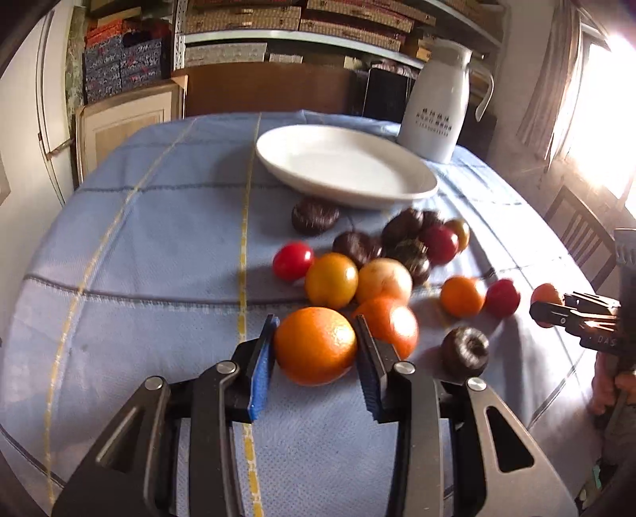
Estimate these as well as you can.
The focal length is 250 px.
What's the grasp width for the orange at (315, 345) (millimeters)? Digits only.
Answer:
36
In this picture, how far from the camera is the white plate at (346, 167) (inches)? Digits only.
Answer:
13.4
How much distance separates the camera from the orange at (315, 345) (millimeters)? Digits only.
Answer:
93
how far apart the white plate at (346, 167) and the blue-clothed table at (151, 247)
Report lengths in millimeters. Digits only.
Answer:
279
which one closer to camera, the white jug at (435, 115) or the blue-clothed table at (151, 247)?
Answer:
blue-clothed table
